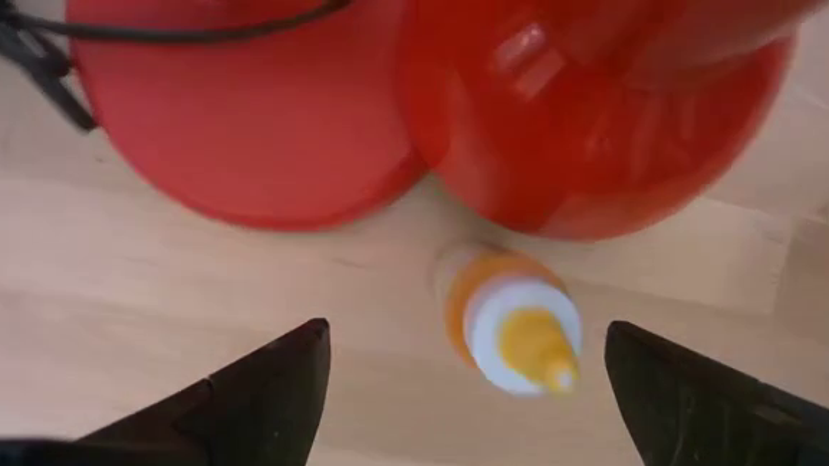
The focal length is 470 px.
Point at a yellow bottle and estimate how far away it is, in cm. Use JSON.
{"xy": [512, 318], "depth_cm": 10.3}
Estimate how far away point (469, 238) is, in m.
0.200
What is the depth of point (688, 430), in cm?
7.3
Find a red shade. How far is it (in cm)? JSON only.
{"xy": [585, 102], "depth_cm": 11.5}
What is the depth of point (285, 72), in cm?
16.6
